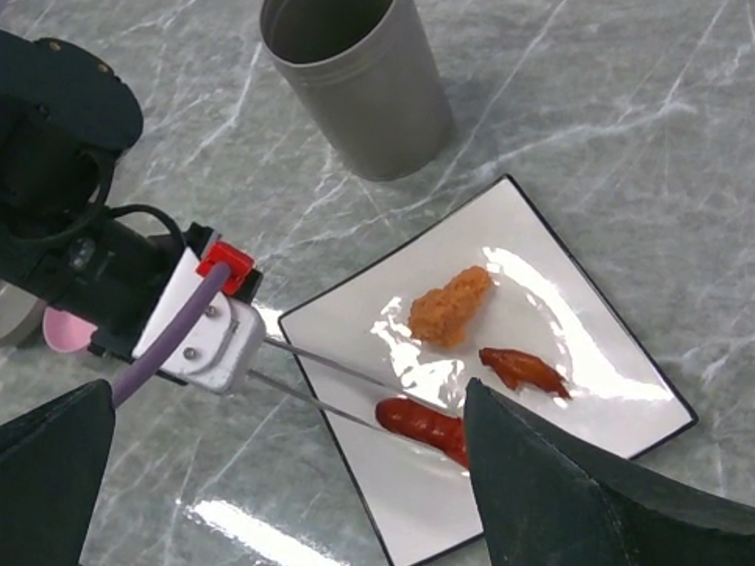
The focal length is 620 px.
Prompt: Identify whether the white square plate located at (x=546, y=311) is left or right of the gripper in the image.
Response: right

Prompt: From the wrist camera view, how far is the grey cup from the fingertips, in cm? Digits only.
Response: 40.9

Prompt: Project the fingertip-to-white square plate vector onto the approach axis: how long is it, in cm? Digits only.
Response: 20.0

